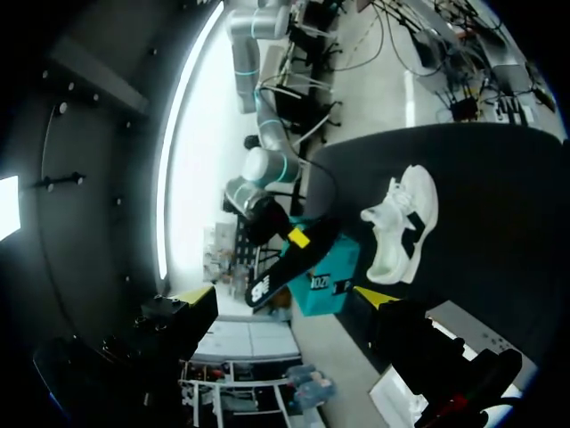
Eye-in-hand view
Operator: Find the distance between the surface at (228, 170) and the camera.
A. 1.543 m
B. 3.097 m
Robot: B.
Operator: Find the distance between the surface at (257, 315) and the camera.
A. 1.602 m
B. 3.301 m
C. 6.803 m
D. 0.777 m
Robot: B.
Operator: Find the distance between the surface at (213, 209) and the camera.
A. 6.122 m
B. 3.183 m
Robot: B.
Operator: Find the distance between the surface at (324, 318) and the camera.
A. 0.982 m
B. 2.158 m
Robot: B.
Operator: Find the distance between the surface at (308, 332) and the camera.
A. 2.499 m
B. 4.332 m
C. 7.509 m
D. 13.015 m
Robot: A.
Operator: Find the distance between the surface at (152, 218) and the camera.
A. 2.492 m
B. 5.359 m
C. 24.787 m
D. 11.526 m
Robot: A.
